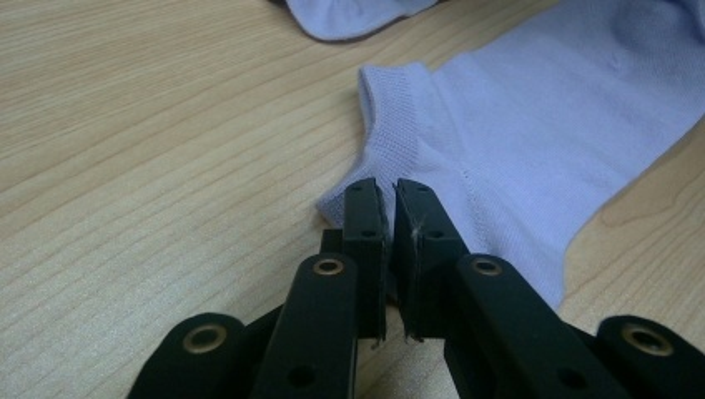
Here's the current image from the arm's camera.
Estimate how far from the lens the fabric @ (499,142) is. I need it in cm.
~13.5 centimetres.

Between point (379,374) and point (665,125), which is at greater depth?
Point (665,125).

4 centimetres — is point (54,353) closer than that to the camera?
Nope.

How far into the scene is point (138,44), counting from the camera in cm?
~14.2 centimetres.

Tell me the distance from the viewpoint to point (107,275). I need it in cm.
~9.8 centimetres.

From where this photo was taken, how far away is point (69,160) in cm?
~11.4 centimetres.

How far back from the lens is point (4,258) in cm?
~9.7 centimetres.

